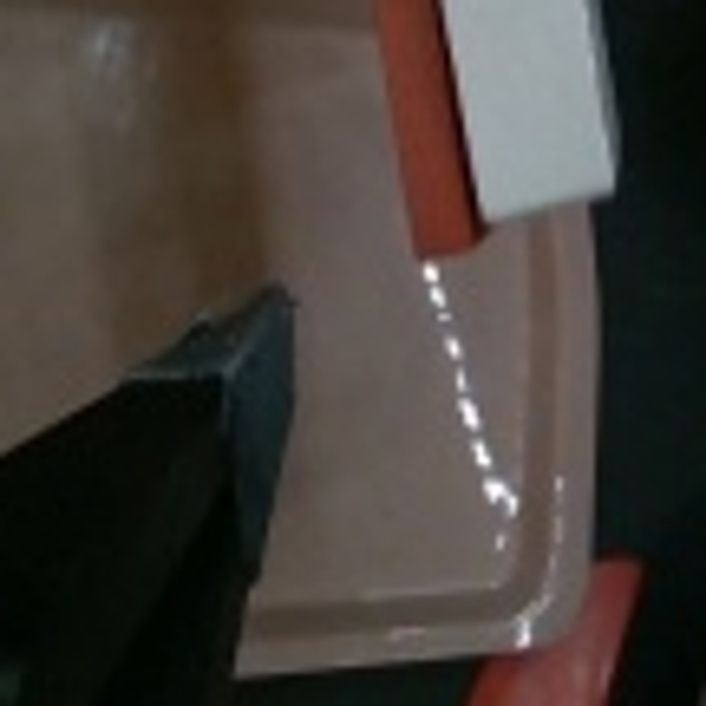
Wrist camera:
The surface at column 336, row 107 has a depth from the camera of 27.0 centimetres.
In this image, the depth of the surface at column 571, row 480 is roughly 26.2 centimetres.
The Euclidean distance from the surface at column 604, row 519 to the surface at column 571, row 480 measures 1.4 centimetres.
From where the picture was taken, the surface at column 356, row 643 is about 24.8 centimetres away.
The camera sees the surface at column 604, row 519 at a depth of 26.9 centimetres.
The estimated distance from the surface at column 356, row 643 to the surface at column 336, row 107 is 10.1 centimetres.
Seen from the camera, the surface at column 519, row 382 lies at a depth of 26.9 centimetres.
